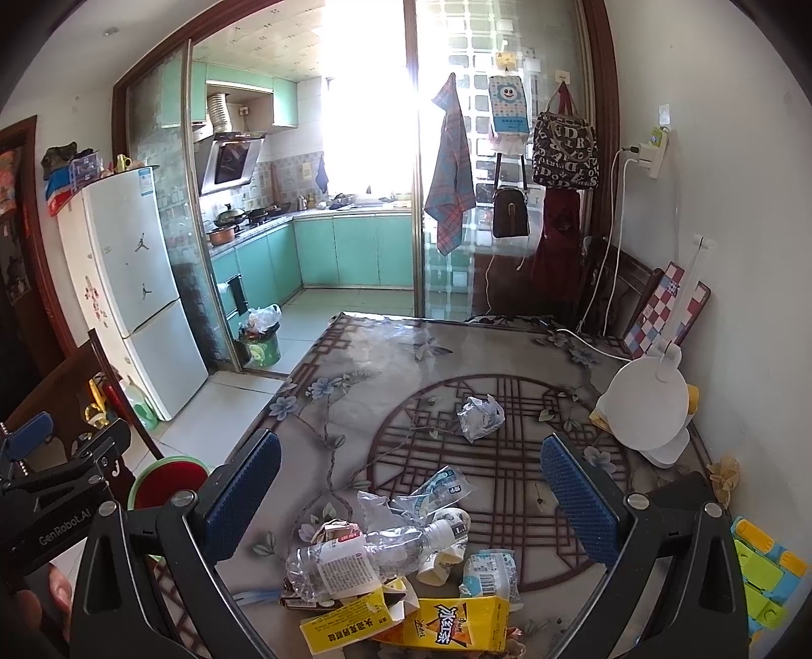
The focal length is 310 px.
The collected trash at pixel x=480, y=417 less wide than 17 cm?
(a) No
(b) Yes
(b) Yes
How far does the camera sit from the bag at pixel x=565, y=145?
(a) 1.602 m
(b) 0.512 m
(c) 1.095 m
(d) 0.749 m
(d) 0.749 m
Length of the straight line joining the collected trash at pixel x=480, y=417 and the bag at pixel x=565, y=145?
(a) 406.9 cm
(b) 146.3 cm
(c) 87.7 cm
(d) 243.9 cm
(c) 87.7 cm
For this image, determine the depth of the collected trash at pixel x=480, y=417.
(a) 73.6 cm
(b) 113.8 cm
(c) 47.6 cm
(c) 47.6 cm
